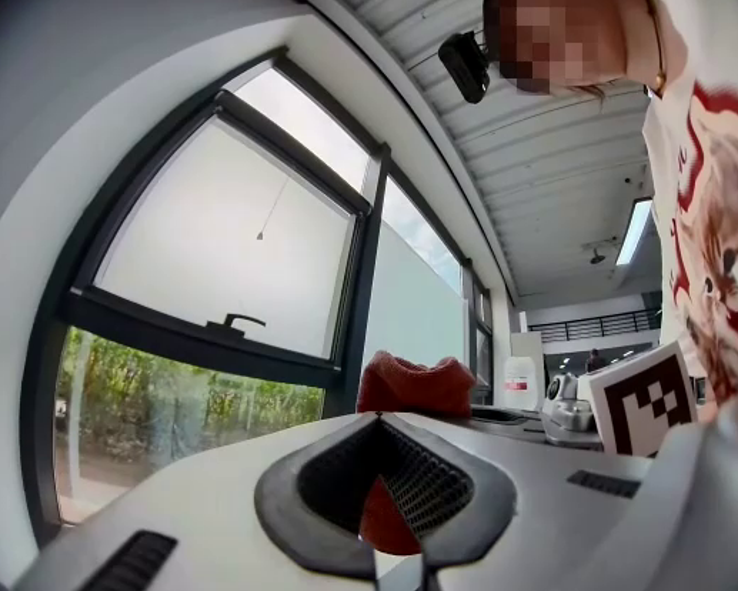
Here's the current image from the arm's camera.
[request] The point at [540, 179] vs the point at [523, 343]: is the first one farther from the camera?
[reply] no
[request] Work out how much farther the point at [343, 227] lies from the camera than the point at [277, 460] does. A rough figure will do.
[reply] 101 centimetres
[request] need distance the point at [523, 343] to the point at [343, 227]
A rough figure will do.
[reply] 260 centimetres
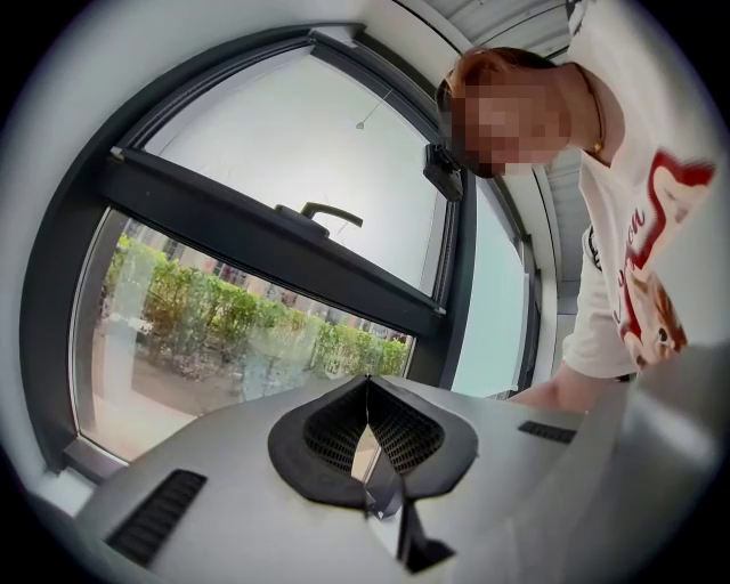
[request] The point at [446, 329] vs the point at [261, 163]: is the first one farther from the camera?
[reply] yes
[request] Work out how much farther the point at [410, 335] lies from the camera than the point at [297, 345] does. A rough figure will do.
[reply] 16 centimetres
[request] need distance the point at [410, 335] to the point at [297, 343]
A rough figure will do.
[reply] 34 centimetres
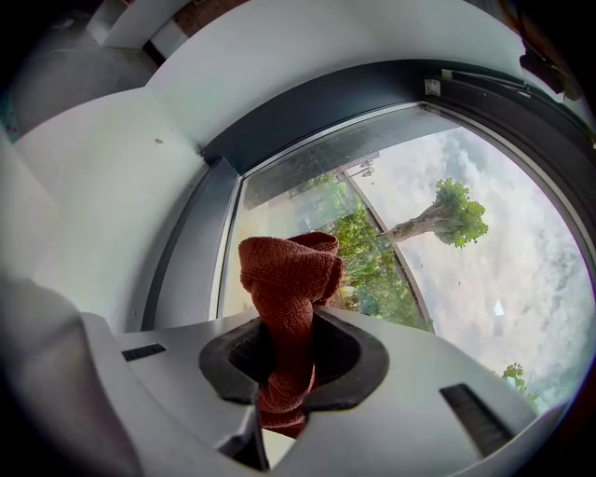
[request] The point at [188, 167] vs the point at [289, 269]: is the first one farther from the camera?
[reply] yes
[request] Work out how much farther the point at [337, 109] lies from the camera than the point at [321, 277] does. A rough figure will do.
[reply] 18 centimetres
[request] need distance the point at [184, 152] to the point at [328, 104]
A rough figure will do.
[reply] 36 centimetres
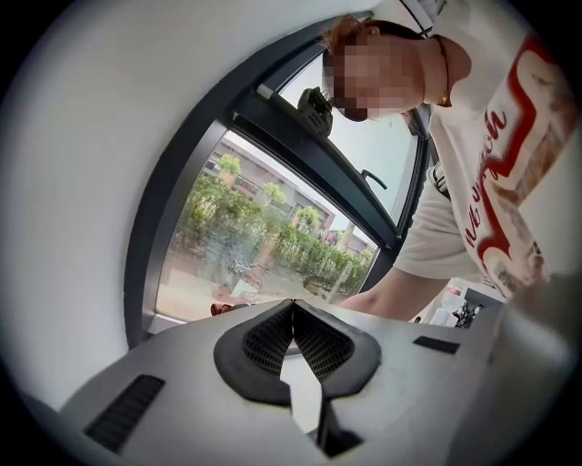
[request] The point at [280, 187] vs the point at [381, 268]: is the first one farther from the camera?
[reply] no
[request] Work out how much farther the point at [250, 211] lies from the camera than the point at [177, 158] does. A rough figure will do.
[reply] 22 centimetres
[request] need distance the point at [247, 333] to the point at [381, 268]
A rough figure will do.
[reply] 80 centimetres
